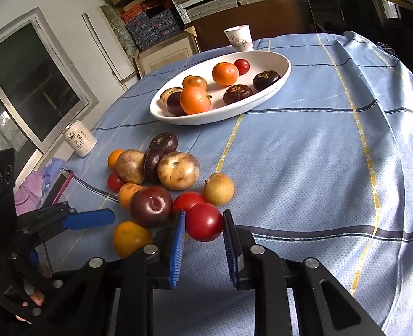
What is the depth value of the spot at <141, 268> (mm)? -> About 64 millimeters.
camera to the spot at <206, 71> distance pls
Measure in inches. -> About 14.5 inches.
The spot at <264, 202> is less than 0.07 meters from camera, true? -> No.
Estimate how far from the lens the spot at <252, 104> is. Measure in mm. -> About 203 millimeters.
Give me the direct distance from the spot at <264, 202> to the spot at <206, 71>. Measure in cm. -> About 33.2 centimeters.
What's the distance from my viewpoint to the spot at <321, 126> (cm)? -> About 17.3 centimeters.
